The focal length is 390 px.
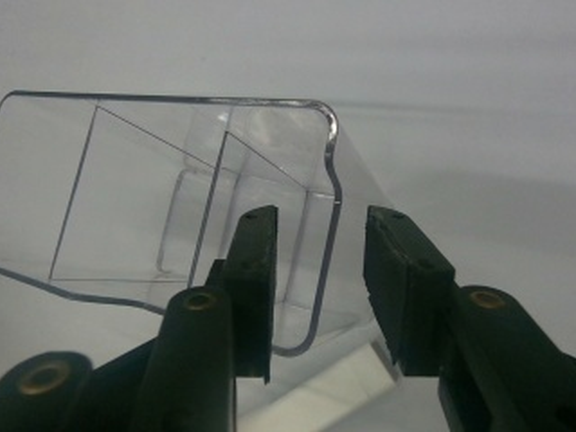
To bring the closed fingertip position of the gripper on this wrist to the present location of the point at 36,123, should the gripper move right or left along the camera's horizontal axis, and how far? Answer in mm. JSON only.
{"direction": "left", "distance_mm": 105}

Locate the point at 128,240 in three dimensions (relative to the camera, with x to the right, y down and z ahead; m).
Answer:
(-0.097, 0.015, 0.238)

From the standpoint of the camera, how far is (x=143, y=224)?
0.778 feet

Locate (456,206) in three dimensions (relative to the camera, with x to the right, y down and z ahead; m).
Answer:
(0.073, -0.004, 0.170)

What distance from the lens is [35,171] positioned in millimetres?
152

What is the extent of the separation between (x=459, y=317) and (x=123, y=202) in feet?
0.72

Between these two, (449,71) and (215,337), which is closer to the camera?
(215,337)

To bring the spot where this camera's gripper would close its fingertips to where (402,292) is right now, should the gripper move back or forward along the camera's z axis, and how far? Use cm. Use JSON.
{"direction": "back", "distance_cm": 3.6}

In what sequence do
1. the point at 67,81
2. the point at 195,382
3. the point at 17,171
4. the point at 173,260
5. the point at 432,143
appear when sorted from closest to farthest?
1. the point at 195,382
2. the point at 17,171
3. the point at 432,143
4. the point at 173,260
5. the point at 67,81

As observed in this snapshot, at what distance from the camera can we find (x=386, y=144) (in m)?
0.19

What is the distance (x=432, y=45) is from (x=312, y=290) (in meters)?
0.13

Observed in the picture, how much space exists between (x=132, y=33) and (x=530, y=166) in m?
0.26

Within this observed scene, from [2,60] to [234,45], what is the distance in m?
0.23

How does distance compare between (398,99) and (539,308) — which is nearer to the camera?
(539,308)

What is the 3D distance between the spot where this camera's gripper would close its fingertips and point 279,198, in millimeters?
93

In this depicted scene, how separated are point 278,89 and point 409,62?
70 millimetres

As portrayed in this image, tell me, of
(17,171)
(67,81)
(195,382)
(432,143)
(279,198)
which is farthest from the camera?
(67,81)

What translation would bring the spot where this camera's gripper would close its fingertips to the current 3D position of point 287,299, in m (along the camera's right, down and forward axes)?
(-0.009, 0.035, 0.082)

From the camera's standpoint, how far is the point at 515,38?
0.562ft

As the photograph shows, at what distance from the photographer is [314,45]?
0.696ft

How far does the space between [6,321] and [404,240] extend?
0.30 m

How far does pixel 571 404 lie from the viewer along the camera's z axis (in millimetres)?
49

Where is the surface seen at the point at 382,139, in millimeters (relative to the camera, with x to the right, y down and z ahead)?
(45, -37, 188)

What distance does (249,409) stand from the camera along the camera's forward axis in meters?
0.19

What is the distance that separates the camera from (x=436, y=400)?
160 millimetres

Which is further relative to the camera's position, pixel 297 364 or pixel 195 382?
pixel 297 364

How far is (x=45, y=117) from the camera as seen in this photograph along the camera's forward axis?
0.489 ft
